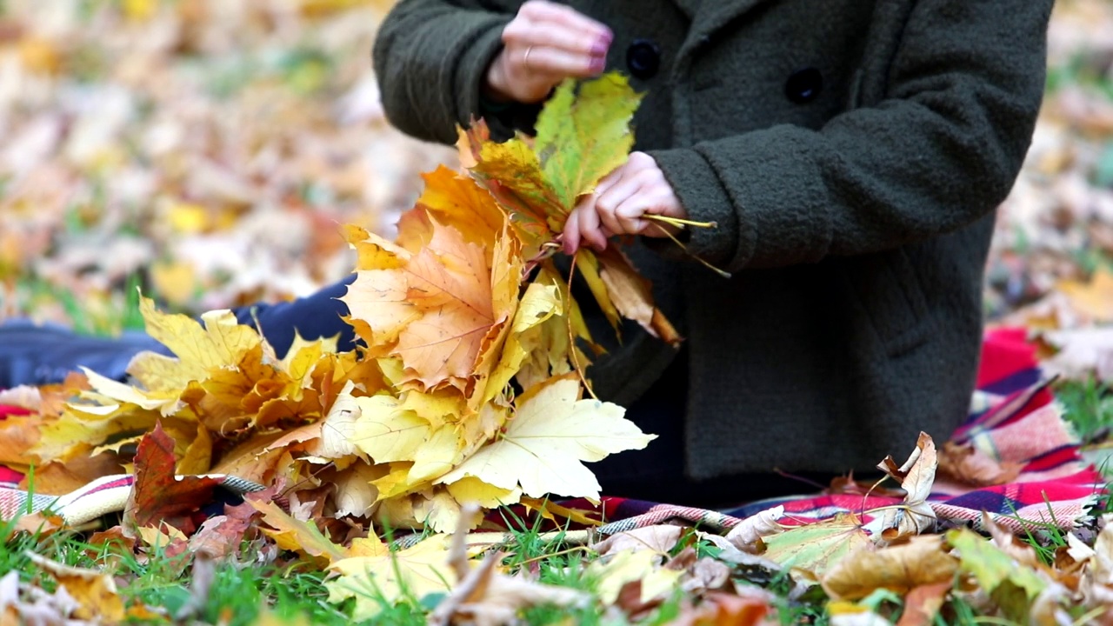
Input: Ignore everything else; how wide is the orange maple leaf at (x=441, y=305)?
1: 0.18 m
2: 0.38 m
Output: 1
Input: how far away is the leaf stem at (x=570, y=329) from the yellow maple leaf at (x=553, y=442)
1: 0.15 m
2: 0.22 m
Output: 1
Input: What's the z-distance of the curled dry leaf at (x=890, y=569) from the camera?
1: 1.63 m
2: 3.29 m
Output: 1
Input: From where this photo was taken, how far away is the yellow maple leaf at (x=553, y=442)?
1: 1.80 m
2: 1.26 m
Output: 1
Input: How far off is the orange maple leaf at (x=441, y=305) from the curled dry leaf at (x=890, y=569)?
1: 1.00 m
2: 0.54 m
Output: 2
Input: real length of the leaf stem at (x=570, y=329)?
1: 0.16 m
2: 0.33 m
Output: 1
